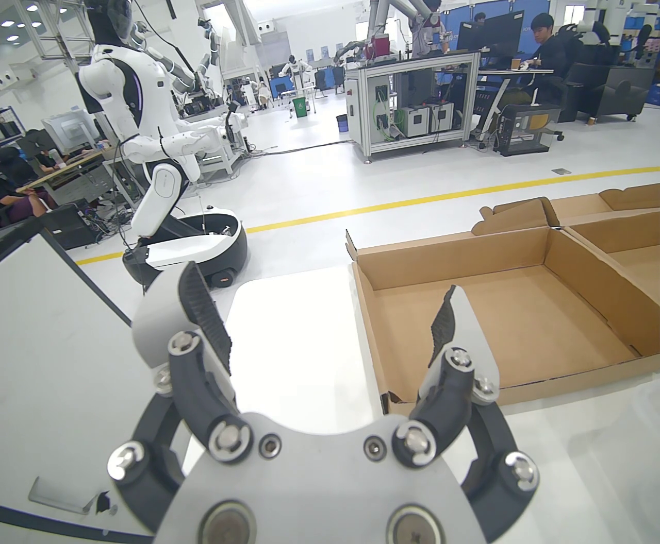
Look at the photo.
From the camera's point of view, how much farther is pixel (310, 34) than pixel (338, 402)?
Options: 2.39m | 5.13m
5.13m
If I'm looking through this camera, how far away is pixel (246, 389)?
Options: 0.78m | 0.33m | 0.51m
0.33m
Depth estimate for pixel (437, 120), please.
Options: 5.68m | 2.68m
2.68m
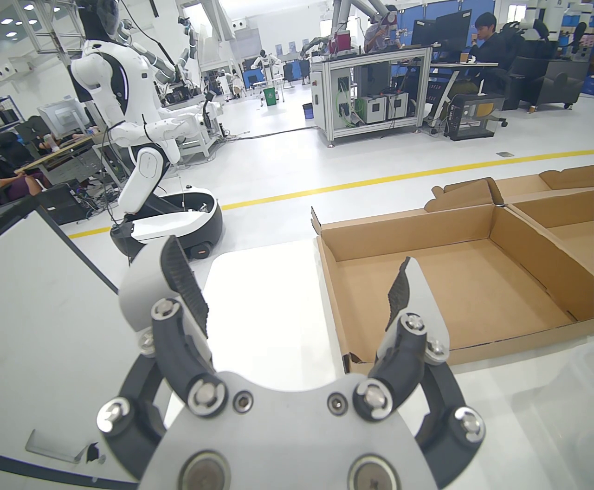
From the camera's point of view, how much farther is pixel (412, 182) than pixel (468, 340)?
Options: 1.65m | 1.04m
1.65m
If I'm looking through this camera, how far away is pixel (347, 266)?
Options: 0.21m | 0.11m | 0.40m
0.40m
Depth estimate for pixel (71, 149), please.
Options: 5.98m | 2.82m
2.82m
